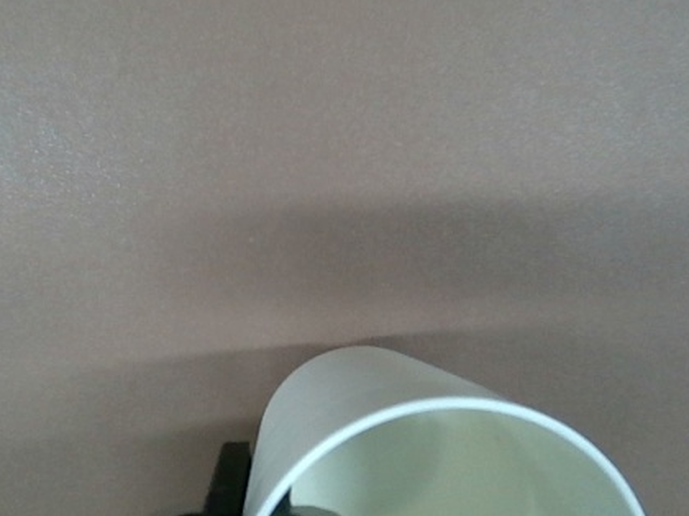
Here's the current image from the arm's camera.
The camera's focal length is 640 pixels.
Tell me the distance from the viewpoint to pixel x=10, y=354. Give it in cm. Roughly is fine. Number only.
18
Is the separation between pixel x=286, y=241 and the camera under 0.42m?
yes
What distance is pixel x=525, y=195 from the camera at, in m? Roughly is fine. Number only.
0.20
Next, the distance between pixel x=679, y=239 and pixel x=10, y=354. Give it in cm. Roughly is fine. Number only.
21
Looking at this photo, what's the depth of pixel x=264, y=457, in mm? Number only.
141
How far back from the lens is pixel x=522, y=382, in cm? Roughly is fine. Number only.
21
